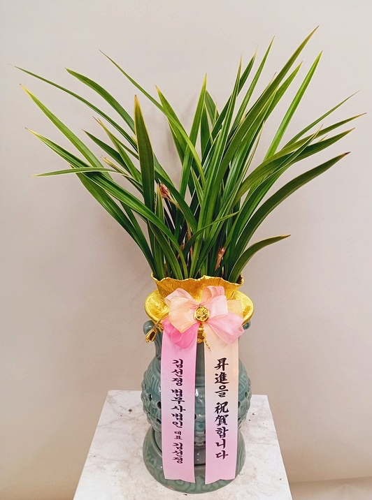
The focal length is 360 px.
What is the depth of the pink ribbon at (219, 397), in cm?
49.3
